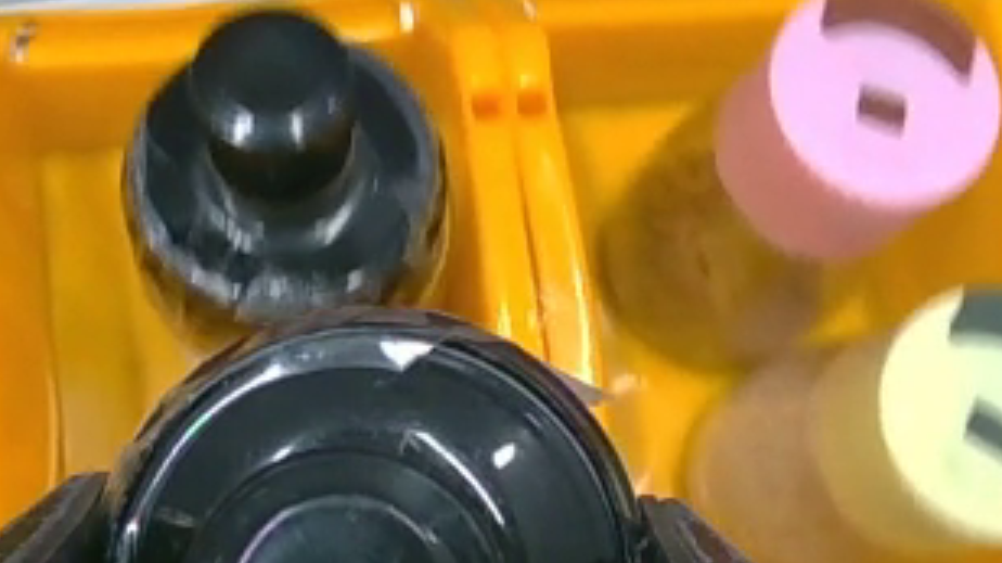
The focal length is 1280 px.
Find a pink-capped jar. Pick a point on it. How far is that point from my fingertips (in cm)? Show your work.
Where the fingertips would meet: pixel (390, 521), depth: about 14.9 cm
Pink-capped jar: pixel (860, 125), depth: about 23.8 cm
Ahead = object depth - fingertip depth = 23.8 - 14.9 = 8.9 cm
Right of the fingertips: about 8.4 cm
Down from the fingertips: about -6.3 cm
Total distance = sqrt(ahead^2 + right^2 + down^2) = sqrt(8.9^2 + 8.4^2 + (-6.3)^2) = 13.8 cm
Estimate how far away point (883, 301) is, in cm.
33.0
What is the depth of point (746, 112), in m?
0.25
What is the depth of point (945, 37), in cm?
24.4
